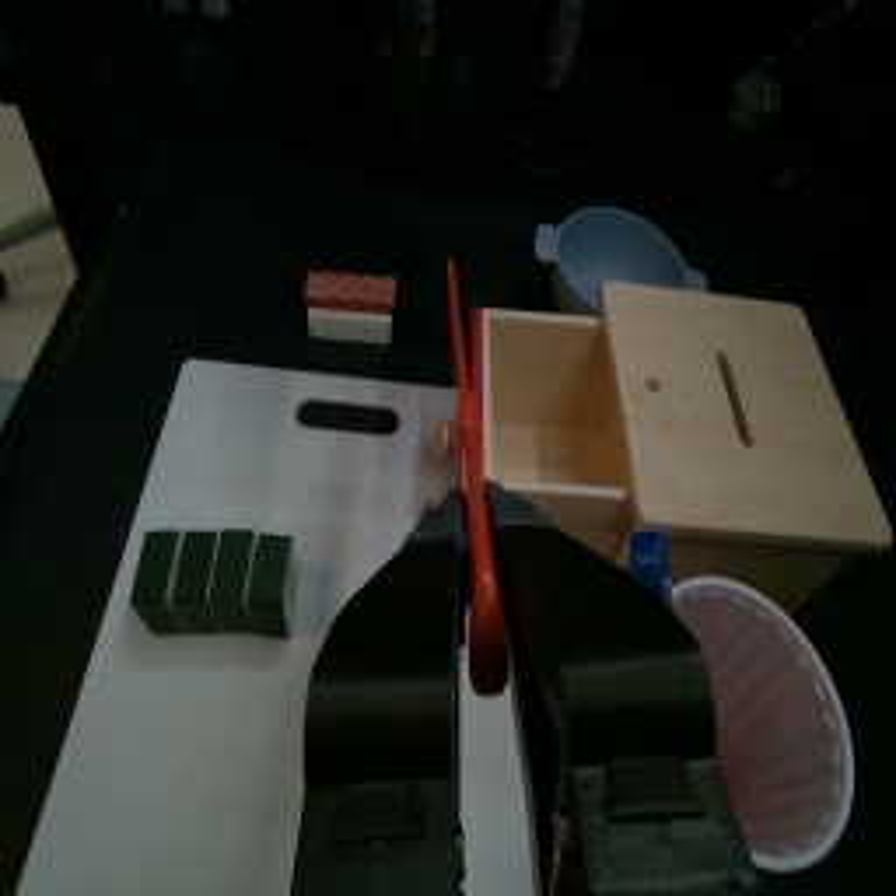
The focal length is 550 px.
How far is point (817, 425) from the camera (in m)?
0.32
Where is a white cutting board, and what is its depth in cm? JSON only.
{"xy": [246, 456], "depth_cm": 40.1}
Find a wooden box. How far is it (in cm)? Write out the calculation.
Location: (684, 404)
Edge pixels: (672, 535), (704, 296)
Apparent size = √((704 − 672)² + (535 − 296)²) = 241 px
Physical size ≈ 14.5 cm
Depth = focal length × physical size ÷ apparent size = 550 × 14.5 ÷ 241 = 33.1 cm
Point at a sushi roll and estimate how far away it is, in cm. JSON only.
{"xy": [211, 579], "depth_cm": 31.6}
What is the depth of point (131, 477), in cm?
38.2
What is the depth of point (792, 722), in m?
0.25
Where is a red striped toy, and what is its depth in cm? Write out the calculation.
Location: (358, 302)
Edge pixels: (307, 304), (391, 311)
Apparent size = √((391 − 307)² + (311 − 304)²) = 84 px
Physical size ≈ 6.9 cm
Depth = focal length × physical size ÷ apparent size = 550 × 6.9 ÷ 84 = 45.2 cm
